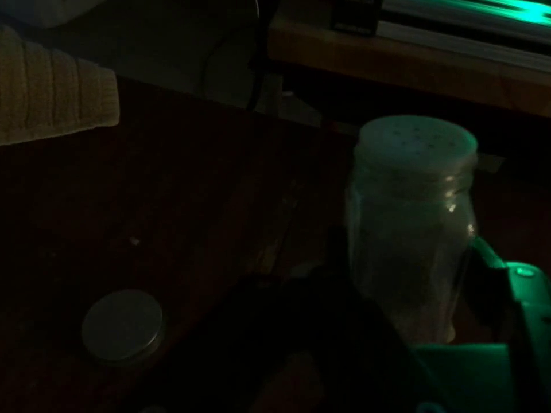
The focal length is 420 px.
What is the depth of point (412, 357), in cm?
8.3
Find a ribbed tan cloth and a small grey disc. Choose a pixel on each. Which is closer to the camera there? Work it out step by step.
Ribbed tan cloth: pixel (26, 92), depth ≈ 35.2 cm
Small grey disc: pixel (122, 327), depth ≈ 24.0 cm
Depths: 24.0 < 35.2
Closer: small grey disc
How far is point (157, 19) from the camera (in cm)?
187.8
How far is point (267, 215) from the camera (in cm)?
31.6
